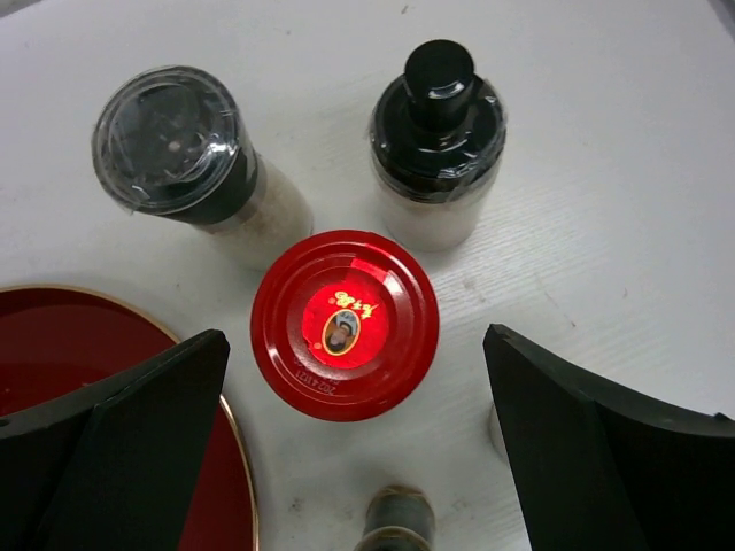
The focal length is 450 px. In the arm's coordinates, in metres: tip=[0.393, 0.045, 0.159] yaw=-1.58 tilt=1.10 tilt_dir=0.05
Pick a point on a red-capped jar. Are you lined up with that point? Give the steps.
Red-capped jar: pixel (346, 318)
Spot straight below the gripper: (355, 338)
Gap right in the picture ≈ -0.002 m
Gap up in the picture ≈ 0.007 m
Picture right, in the arm's axes = (cos(yaw), sin(yaw)) = (cos(-1.58), sin(-1.58)) = (-0.009, -1.000)
Picture up, in the arm's axes = (-sin(yaw), cos(yaw)) = (1.000, -0.009)
Move = gap right × picture right + gap up × picture up = -0.002 × (-0.009, -1.000) + 0.007 × (1.000, -0.009) = (0.007, 0.002) m
Target = tip + move = (0.393, 0.045) + (0.007, 0.002) = (0.400, 0.047) m
Distance to move = √(0.007² + 0.002²) = 0.007 m
Lined up (within 0.02 m)? 0.007 < 0.02, so yes
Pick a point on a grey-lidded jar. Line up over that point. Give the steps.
Grey-lidded jar: pixel (175, 157)
Spot straight below the gripper: (355, 338)
Gap right in the picture ≈ -0.070 m
Gap up in the picture ≈ 0.072 m
Picture right, in the arm's axes = (cos(yaw), sin(yaw)) = (cos(-1.58), sin(-1.58)) = (-0.009, -1.000)
Picture up, in the arm's axes = (-sin(yaw), cos(yaw)) = (1.000, -0.009)
Move = gap right × picture right + gap up × picture up = -0.070 × (-0.009, -1.000) + 0.072 × (1.000, -0.009) = (0.073, 0.069) m
Target = tip + move = (0.393, 0.045) + (0.073, 0.069) = (0.466, 0.114) m
Distance to move = √(0.073² + 0.069²) = 0.100 m
Lined up before moving (within 0.02 m)? 0.100 ≥ 0.02, so no
